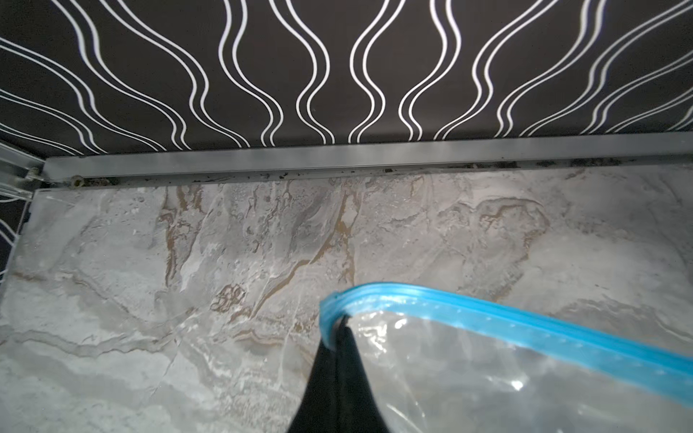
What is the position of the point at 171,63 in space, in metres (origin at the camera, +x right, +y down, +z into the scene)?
(-0.107, -0.082, 0.153)

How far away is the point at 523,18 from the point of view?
0.137 metres

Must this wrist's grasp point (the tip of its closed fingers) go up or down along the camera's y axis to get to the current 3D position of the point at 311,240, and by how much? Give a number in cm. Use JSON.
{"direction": "up", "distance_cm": 2.3}

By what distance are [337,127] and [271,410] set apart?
20.1 cm

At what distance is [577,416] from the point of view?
0.496 feet

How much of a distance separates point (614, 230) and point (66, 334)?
407mm

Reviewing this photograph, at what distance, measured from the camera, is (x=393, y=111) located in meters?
0.199

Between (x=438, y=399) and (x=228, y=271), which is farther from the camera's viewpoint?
(x=228, y=271)

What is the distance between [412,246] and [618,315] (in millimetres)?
144

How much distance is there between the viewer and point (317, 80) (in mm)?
170

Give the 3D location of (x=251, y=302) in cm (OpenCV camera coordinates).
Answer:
(-6.4, 6.8, 17.5)

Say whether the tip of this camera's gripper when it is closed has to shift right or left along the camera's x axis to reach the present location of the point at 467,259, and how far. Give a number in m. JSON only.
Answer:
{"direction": "right", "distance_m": 0.095}

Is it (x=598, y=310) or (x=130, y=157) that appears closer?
(x=598, y=310)

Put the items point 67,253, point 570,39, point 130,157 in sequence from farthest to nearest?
point 130,157 > point 67,253 > point 570,39

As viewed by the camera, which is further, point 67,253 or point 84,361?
point 67,253

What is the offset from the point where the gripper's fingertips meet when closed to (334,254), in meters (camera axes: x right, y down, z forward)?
(-0.004, -0.014, 0.089)

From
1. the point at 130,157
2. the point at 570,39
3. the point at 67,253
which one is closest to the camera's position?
the point at 570,39

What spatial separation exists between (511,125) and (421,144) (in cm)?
8.1

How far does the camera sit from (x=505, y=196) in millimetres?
193

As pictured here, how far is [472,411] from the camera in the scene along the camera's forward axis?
152 millimetres

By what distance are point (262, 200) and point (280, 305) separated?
0.251ft

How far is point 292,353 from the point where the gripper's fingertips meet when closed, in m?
0.090

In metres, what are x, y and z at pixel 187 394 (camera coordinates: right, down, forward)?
(-0.101, 0.119, 0.159)

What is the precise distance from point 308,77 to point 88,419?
254 mm

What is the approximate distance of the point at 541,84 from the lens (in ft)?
0.589

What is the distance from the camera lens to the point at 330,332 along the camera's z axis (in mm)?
87

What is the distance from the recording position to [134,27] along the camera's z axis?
0.133 meters
